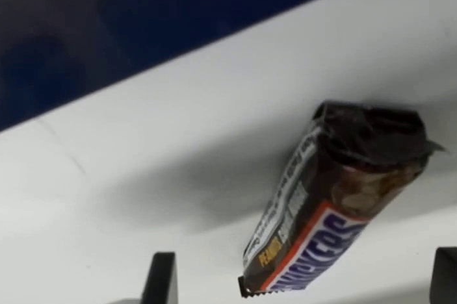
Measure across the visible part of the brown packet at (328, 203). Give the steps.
Real span ≈ 3.3 cm
Endpoints: (287, 163), (359, 233)
Span in the image = sqrt((359 - 287)^2 + (233 - 163)^2) = 100 px
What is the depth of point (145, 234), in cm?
18.9
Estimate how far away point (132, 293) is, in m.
0.250
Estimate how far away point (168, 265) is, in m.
0.146
